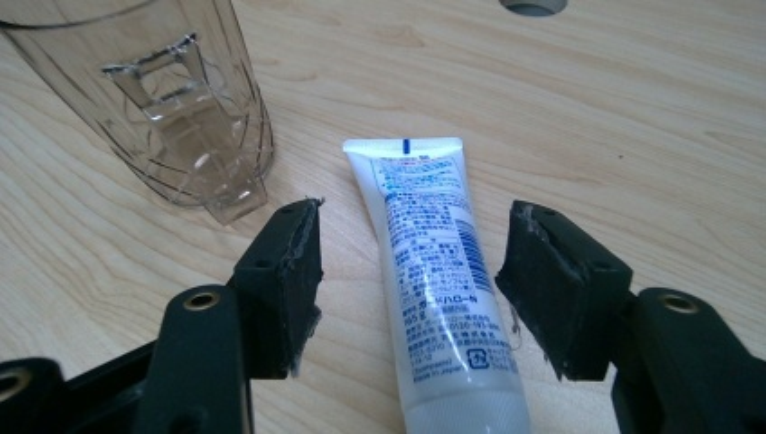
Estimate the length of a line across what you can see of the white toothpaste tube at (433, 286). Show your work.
True size ≈ 3.7 cm
Opposite edges: (386, 297), (487, 275)
Size in the image = √((487 - 386)² + (297 - 275)²) = 103 px
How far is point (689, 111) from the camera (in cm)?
22.0
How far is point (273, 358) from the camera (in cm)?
7.5
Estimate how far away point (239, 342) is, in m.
0.058
